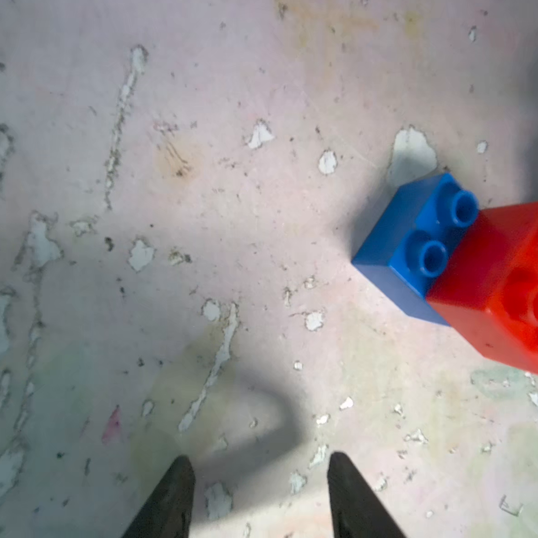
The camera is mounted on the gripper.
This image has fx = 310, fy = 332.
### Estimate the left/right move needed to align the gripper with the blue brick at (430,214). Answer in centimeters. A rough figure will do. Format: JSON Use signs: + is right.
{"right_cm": 5}

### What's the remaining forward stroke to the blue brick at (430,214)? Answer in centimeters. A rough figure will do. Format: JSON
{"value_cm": 2}

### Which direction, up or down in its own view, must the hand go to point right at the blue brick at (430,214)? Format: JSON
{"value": "up"}

